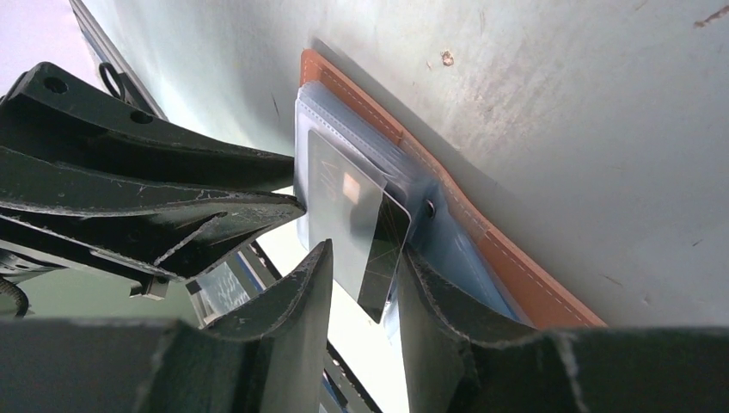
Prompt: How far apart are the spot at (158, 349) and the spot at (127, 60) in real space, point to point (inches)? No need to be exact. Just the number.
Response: 20

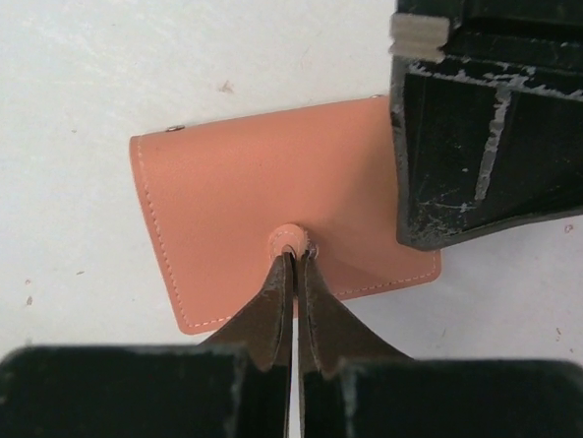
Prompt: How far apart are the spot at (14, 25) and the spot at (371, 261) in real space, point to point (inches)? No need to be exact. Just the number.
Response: 6

